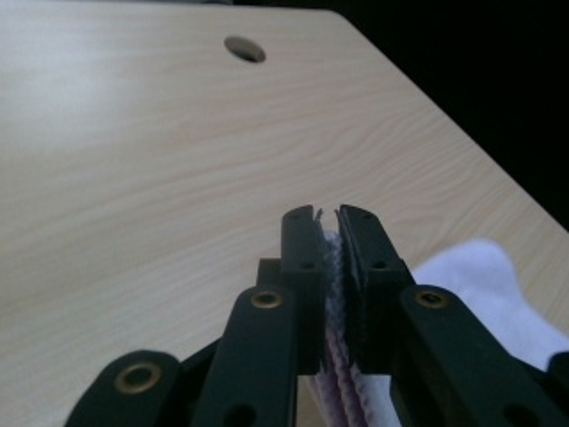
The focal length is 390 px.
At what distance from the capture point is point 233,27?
1.501ft

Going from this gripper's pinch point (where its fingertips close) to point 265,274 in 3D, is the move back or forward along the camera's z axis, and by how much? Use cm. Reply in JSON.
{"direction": "back", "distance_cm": 2.7}

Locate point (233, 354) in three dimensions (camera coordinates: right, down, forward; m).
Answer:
(-0.008, 0.021, 0.058)

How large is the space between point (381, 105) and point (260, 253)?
298 millimetres

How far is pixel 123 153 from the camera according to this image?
28.4 cm

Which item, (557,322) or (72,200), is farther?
(557,322)

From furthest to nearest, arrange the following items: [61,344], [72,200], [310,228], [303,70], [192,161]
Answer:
[303,70], [192,161], [72,200], [61,344], [310,228]

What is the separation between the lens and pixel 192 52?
0.393 m

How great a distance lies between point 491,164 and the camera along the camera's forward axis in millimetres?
510

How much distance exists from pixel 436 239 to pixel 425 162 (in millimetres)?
114

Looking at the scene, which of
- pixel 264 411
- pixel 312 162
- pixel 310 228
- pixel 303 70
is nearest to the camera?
pixel 264 411

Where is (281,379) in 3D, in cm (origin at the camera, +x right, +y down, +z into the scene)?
(0.0, 2.3, 5.3)

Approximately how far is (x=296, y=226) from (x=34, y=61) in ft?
1.019

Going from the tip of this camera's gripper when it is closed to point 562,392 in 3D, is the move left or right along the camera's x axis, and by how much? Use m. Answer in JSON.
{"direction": "right", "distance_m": 0.028}

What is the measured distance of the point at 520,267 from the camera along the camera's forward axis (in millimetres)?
395

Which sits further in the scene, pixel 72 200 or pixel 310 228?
pixel 72 200

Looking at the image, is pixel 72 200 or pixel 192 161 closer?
pixel 72 200

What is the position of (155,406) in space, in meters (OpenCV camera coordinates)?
(-0.017, 0.025, 0.051)

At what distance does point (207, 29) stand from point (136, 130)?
0.633ft

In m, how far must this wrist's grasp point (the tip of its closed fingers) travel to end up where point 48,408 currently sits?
0.162

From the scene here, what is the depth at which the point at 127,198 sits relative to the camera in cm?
26.3

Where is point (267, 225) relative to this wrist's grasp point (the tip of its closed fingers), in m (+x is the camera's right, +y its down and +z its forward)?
(-0.024, 0.001, 0.184)

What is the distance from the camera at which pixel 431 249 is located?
357 mm

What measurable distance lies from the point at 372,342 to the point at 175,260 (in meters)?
0.192

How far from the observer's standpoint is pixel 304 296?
3.12 inches

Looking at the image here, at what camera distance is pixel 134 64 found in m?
0.347

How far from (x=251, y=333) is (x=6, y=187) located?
24.0 centimetres
